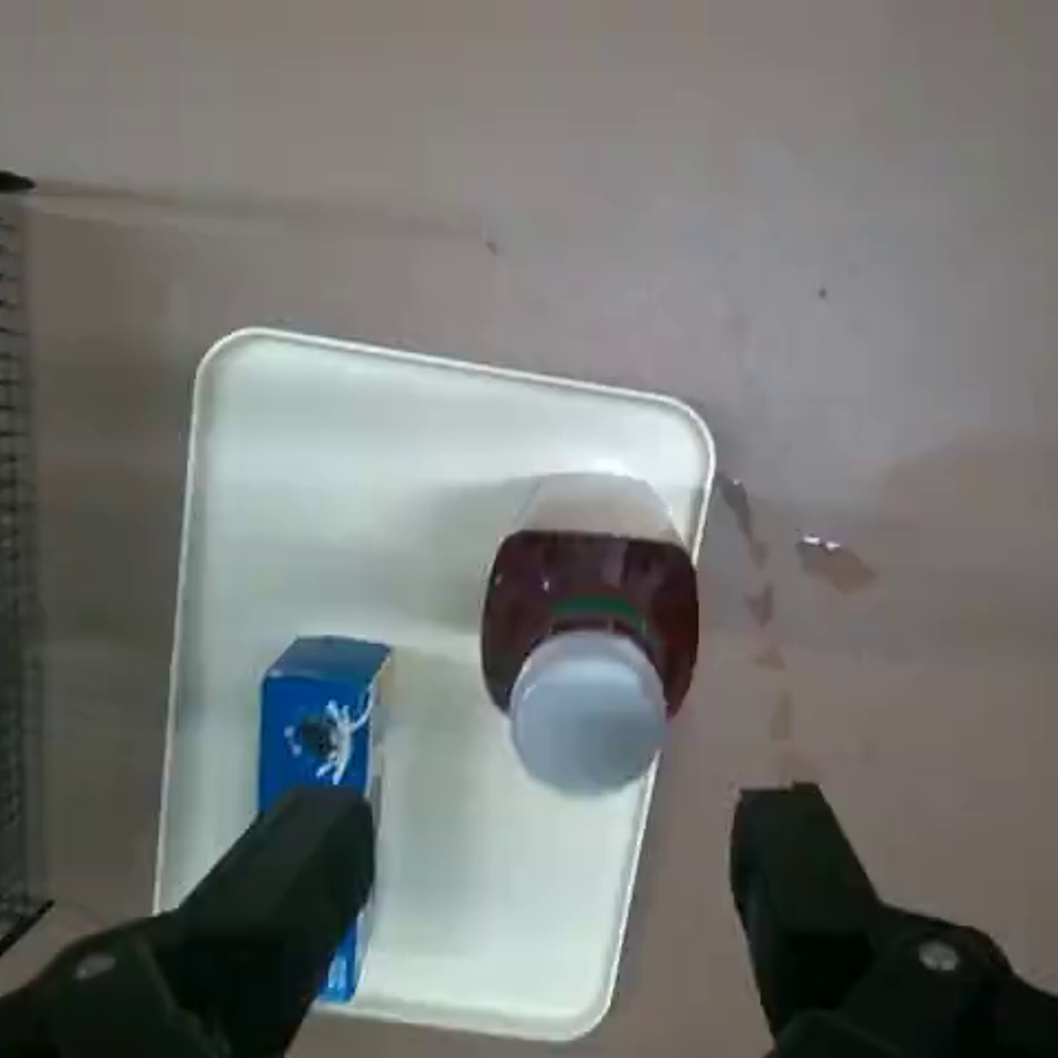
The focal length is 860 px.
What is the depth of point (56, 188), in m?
0.42
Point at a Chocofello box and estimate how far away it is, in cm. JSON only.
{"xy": [320, 715], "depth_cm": 40.4}
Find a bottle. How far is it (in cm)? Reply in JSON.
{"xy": [589, 638], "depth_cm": 22.2}
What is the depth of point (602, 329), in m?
0.43
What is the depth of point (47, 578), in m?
0.45
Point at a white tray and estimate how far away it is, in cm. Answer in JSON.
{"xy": [360, 474], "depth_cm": 44.5}
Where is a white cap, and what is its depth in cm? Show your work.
Position in the image: (589, 695)
Endpoints: (587, 631), (587, 792)
Span in pixels = 792 - 631 = 161 px
Actual span ~ 4.1 cm
Depth = focal length * actual span / span in pixels = 860 * 4.1 / 161 = 21.9 cm
